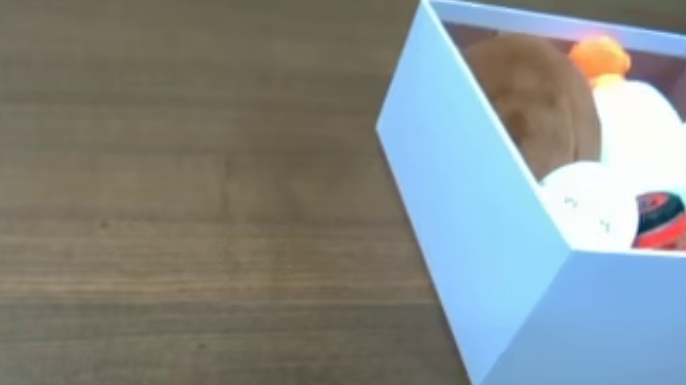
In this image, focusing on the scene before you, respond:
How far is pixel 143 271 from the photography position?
1.007ft

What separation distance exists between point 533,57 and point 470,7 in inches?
2.29

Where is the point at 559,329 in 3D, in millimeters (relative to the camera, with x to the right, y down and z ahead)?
(84, 54, 281)

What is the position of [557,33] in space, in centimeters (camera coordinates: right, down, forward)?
(12.4, -9.3, 41.6)

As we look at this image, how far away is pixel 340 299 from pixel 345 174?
0.310ft

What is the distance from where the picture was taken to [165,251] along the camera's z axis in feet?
1.048

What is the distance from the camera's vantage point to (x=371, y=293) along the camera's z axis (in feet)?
1.098

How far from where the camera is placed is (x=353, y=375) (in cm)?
29.6

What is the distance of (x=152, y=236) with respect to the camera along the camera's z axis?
1.064 feet

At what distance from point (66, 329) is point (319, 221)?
13.8 centimetres

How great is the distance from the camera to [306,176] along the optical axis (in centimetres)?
38.8

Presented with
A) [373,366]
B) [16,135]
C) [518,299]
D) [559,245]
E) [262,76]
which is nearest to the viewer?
[559,245]

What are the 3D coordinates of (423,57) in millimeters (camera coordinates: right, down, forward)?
(42, -71, 372)

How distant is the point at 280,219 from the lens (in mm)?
356

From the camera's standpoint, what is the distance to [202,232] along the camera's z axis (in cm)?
33.5

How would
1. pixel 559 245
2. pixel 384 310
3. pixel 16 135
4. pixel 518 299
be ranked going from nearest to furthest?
pixel 559 245 < pixel 518 299 < pixel 384 310 < pixel 16 135

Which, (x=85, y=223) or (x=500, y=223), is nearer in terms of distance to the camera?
(x=500, y=223)

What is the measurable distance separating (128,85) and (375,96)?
161 millimetres

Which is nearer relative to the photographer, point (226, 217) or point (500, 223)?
point (500, 223)

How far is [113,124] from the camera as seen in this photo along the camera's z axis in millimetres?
379

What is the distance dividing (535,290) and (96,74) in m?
0.283

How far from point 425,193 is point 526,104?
6.7cm

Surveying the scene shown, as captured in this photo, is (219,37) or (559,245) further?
(219,37)
